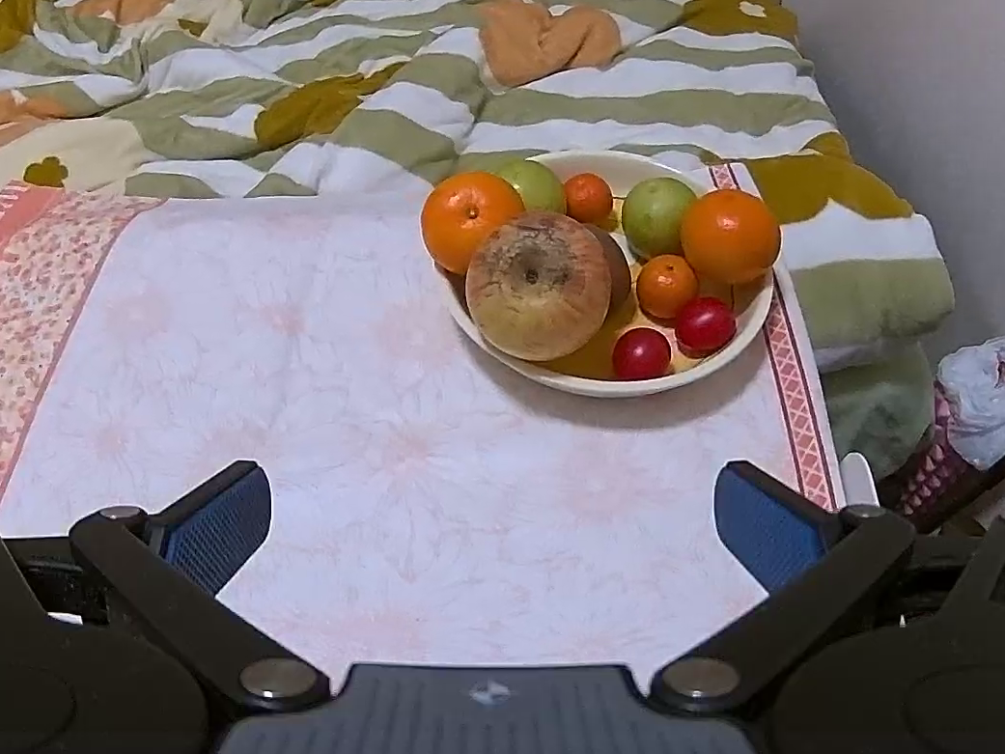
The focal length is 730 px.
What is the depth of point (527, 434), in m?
0.38
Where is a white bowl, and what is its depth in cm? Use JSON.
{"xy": [619, 168], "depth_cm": 48.5}
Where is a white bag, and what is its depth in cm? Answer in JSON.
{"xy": [994, 381], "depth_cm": 68.4}
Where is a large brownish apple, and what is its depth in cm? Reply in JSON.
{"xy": [538, 282], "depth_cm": 34.2}
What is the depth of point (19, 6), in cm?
99.8
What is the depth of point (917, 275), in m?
0.58
